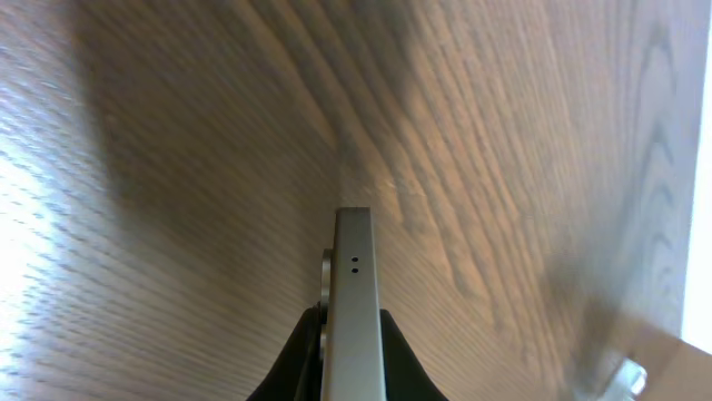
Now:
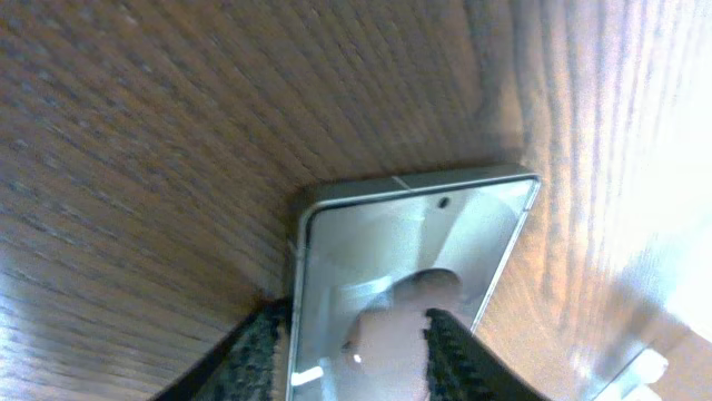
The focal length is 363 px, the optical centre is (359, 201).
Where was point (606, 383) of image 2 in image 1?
[592, 398]
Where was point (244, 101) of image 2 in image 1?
[173, 154]
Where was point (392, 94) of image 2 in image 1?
[270, 142]
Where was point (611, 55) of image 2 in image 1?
[439, 103]
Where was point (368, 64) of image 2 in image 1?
[249, 127]
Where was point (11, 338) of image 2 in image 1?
[39, 303]
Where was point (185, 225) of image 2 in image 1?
[144, 230]
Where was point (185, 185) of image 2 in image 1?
[142, 204]
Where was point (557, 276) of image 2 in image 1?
[470, 275]
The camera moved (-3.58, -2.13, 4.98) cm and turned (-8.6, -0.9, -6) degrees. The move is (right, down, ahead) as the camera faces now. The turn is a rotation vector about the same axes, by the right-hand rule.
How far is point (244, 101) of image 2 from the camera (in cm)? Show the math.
Match in image 1: (173, 154)
Lens distortion: small
Corrected for the turn = (173, 154) rotated by (8.6, 0.9, 6) degrees = (183, 78)
Parallax in x = 183 - 244 = -61 px
Pixels from centre = 183 - 359 = -176 px
Depth = (focal length * move right - pixels from centre * move ahead) / parallax = (363 * (-3.58) - (-176) * 4.98) / (-61) = (-1299.54 - (-876.48)) / (-61) = -423.06 / (-61) = 6.9 cm
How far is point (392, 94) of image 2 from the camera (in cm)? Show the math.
Match in image 1: (270, 142)
Lens distortion: small
Corrected for the turn = (270, 142) rotated by (8.6, 0.9, 6) degrees = (282, 75)
Parallax in x = 282 - 392 = -110 px
Pixels from centre = 282 - 359 = -77 px
Depth = (focal length * move right - pixels from centre * move ahead) / parallax = (363 * (-3.58) - (-77) * 4.98) / (-110) = (-1299.54 - (-383.46)) / (-110) = -916.08 / (-110) = 8.3 cm
